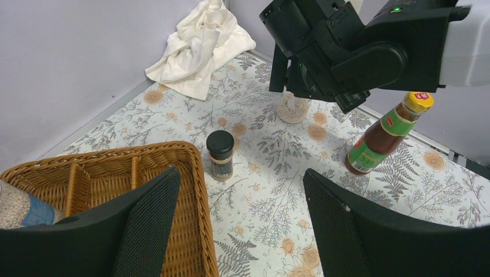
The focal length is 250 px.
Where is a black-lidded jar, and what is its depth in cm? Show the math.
Pixel: (220, 141)
Endpoints: (210, 155), (232, 155)
Apparent span = 232 - 210 = 22 px
Actual span ≈ 3.4 cm
Depth = focal length × actual span / apparent span = 250 × 3.4 / 22 = 38.6 cm
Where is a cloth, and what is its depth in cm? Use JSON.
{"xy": [210, 40], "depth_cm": 50.4}
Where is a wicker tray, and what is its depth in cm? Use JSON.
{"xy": [77, 181], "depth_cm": 36.9}
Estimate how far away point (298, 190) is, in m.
0.44
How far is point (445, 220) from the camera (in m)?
0.43
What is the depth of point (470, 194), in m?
0.46
